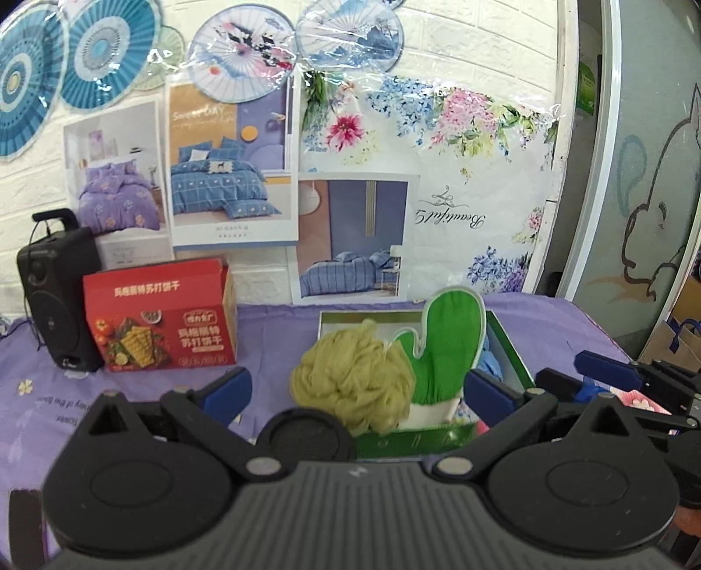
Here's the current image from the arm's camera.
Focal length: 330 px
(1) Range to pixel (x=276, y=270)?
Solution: 0.541 m
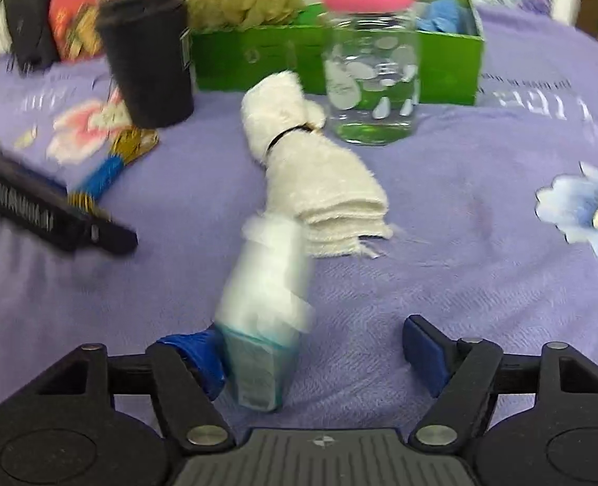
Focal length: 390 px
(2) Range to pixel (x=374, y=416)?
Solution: 0.131 m
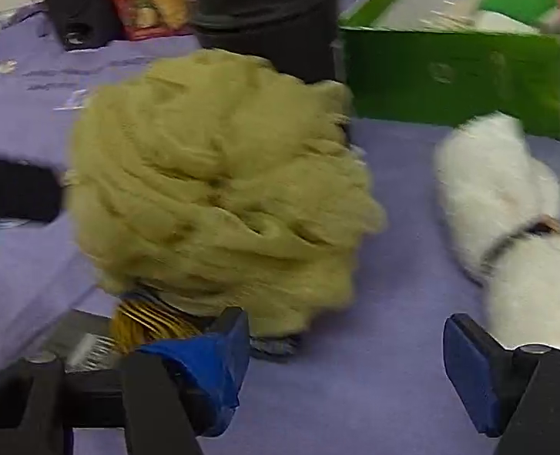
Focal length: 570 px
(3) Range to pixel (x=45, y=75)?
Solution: 0.619 m
